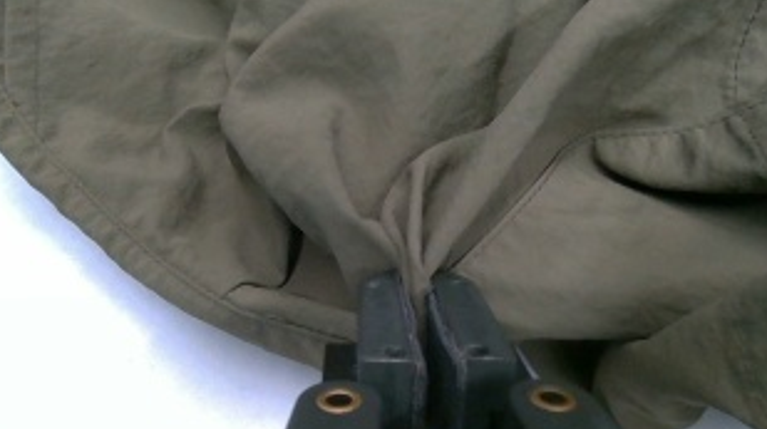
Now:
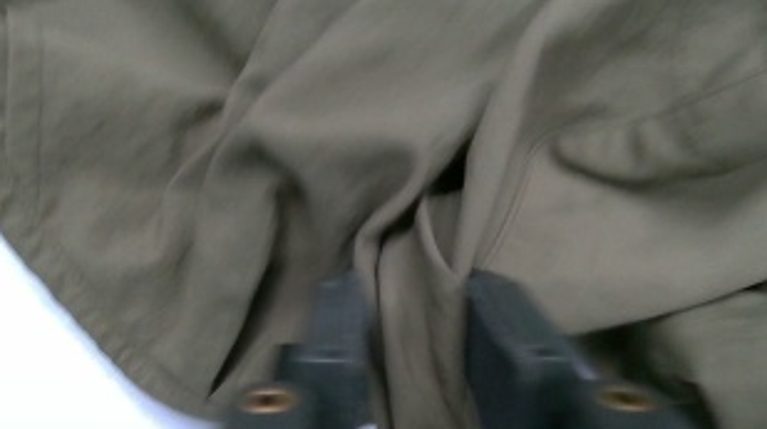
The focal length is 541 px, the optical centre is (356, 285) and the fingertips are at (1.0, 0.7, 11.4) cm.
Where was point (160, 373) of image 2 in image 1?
[171, 271]
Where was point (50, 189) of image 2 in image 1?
[49, 118]
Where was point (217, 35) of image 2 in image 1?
out of view
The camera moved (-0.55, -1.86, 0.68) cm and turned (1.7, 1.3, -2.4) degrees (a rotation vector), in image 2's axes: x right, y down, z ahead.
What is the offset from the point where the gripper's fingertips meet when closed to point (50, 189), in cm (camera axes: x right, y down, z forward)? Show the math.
Same point in image 1: (49, 118)
Lens distortion: small
Corrected for the turn = (49, 118) rotated by (-1.7, -1.3, 2.4) degrees = (42, 120)
Shift in y = 120 - 189 = -69 px
Pixels from centre = 120 - 285 = -165 px
Depth = (focal length × move down - pixels from centre × move ahead) / shift = (541 × (-1.86) - (-165) × 0.68) / (-69) = (-1006.26 - (-112.2)) / (-69) = -894.06 / (-69) = 13.0 cm
Right of the camera = (x - centre x) × depth / focal length = (50 - 356) × 13.0 / 541 = -7.4 cm
Down from the camera = (y - centre y) × depth / focal length = (189 - 285) × 13.0 / 541 = -2.3 cm
Offset = (right, down, depth) - fingertips = (-7.4, -2.3, 13.0) - (1.0, 0.7, 11.4) = (-8.4, -3.0, 1.6) cm
Would closing now pinch that exact spot? no
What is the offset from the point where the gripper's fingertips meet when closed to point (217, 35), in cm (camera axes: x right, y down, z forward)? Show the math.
Same point in image 1: out of view, so can't triangulate
Depth ≈ 17.2 cm
Right of the camera = (x - centre x) × depth / focal length = (217 - 356) × 17.2 / 541 = -4.4 cm
Down from the camera = (y - centre y) × depth / focal length = (35 - 285) × 17.2 / 541 = -7.9 cm
Offset = (right, down, depth) - fingertips = (-4.4, -7.9, 17.2) - (1.0, 0.7, 11.4) = (-5.4, -8.6, 5.8) cm
Would closing now pinch that exact spot? no
